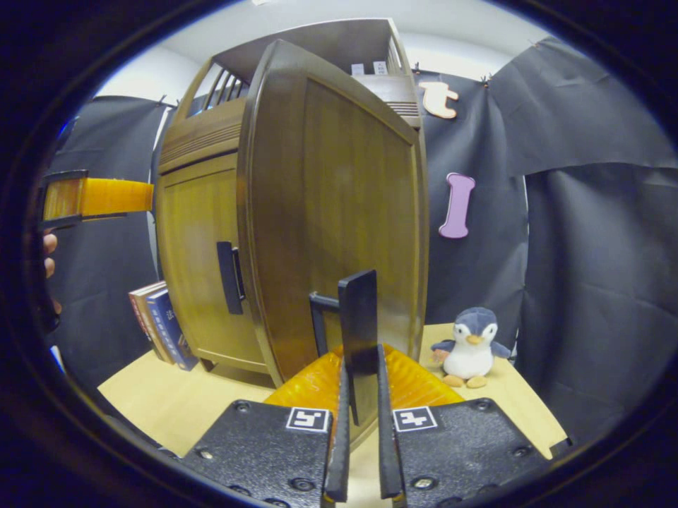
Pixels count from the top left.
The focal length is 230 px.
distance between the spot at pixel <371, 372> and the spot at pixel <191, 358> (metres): 0.689
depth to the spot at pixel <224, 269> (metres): 0.338
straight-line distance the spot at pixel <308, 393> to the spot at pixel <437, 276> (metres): 0.965
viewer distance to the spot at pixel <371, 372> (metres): 0.117
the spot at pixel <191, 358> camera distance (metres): 0.519
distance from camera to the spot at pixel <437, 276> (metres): 0.935
